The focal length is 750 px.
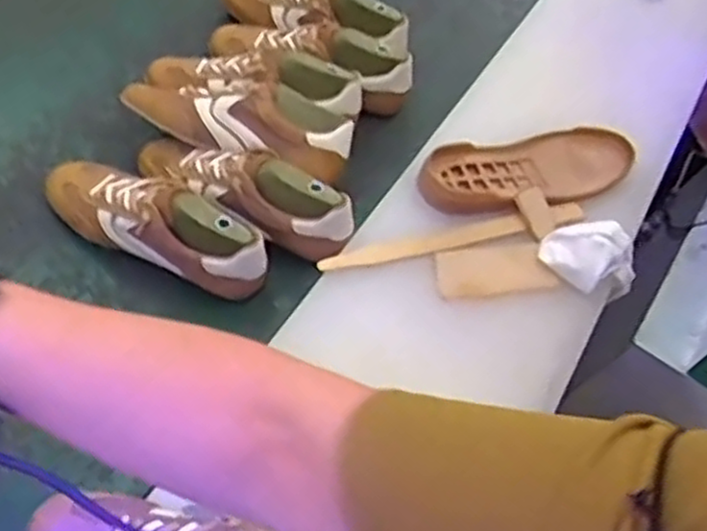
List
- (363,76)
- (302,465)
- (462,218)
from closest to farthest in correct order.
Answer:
(302,465)
(462,218)
(363,76)

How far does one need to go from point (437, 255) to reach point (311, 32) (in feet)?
1.090

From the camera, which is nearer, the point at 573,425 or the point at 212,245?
the point at 573,425

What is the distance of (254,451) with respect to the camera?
13.56 inches

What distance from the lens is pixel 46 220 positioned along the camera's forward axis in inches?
30.66

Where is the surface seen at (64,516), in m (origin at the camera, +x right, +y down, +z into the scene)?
(-0.205, 0.178, 0.525)

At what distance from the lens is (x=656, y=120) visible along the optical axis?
4.387 ft

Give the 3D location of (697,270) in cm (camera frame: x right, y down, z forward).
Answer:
(43.1, 0.5, 99.1)

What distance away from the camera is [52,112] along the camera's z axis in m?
0.882

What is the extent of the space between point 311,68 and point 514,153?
25.4cm

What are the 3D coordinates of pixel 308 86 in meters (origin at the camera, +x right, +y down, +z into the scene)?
(-0.055, -0.216, 0.897)

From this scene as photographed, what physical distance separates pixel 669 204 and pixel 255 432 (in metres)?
1.005

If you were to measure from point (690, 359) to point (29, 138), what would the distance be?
2.634 feet

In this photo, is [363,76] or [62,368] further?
[363,76]

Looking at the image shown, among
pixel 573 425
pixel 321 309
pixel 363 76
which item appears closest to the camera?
pixel 573 425

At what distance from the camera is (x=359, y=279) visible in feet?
2.411

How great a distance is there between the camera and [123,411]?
1.158ft

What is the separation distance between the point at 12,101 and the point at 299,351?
1.634 ft

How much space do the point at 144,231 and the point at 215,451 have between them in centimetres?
41.9

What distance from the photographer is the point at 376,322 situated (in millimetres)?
725

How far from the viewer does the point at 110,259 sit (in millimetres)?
767

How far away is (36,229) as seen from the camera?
772 mm
